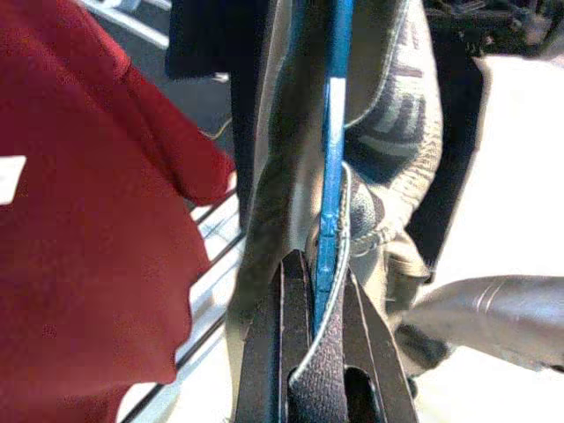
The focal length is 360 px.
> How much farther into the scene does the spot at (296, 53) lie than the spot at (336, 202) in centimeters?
2.8 cm
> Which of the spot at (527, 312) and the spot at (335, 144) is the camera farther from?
The spot at (527, 312)
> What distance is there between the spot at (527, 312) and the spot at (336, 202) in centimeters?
39.6 cm
